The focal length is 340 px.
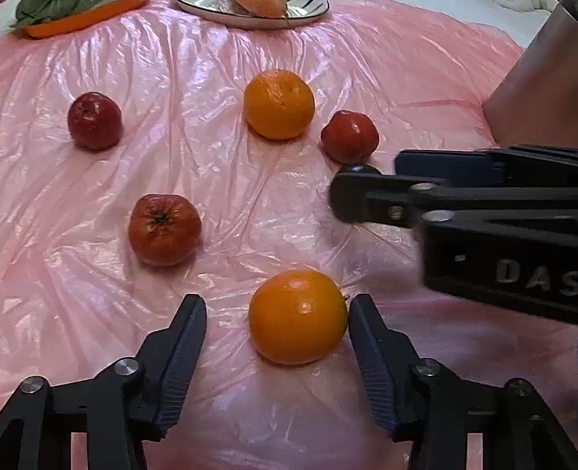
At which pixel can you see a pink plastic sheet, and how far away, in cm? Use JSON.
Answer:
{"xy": [175, 77], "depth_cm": 19.8}

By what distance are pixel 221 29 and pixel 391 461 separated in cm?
32.6

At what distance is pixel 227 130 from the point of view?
0.186m

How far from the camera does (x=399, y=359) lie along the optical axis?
0.085m

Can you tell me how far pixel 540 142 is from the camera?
23.0 cm

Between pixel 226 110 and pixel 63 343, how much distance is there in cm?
15.7

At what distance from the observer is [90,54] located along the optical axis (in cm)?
19.5

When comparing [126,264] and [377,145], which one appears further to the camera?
[377,145]

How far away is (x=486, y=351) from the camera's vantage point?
129 mm

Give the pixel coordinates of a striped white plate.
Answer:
[305,9]

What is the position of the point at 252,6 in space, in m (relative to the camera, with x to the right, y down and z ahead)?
(-0.033, -0.219, 0.267)

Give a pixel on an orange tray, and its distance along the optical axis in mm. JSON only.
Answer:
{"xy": [95, 13], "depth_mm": 238}

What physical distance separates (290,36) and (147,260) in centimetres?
24.8

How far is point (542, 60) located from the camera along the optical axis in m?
0.202

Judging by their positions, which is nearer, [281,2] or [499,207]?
[499,207]

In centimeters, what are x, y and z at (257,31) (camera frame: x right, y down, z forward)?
(-2.8, -19.0, 27.1)

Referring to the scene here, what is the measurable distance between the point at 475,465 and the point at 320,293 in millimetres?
100

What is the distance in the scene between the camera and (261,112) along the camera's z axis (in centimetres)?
18.2

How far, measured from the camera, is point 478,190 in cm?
8.6

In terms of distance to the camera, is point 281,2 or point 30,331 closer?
point 30,331
